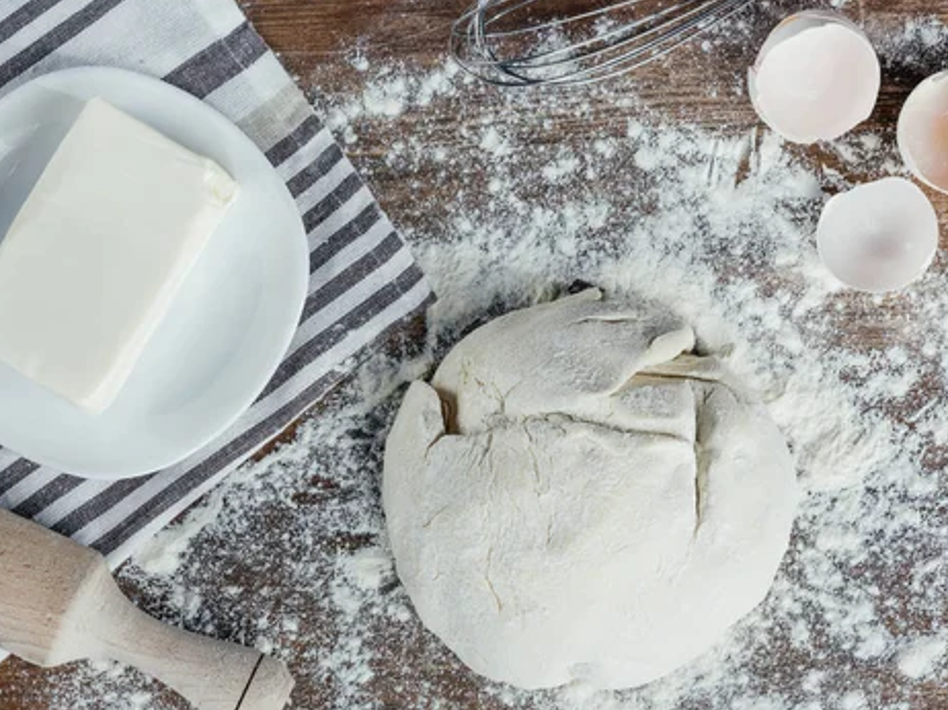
distance camera to the block of butter:
52.7 centimetres
viewer distance to the white plate @ (195, 327):
55.3 centimetres
the block of butter longest dimension:
9.1 centimetres
width of the ball of dough:
14.0 centimetres
estimated width of the block of butter:
5.7 centimetres
the ball of dough distance from viewpoint:
53.2 centimetres
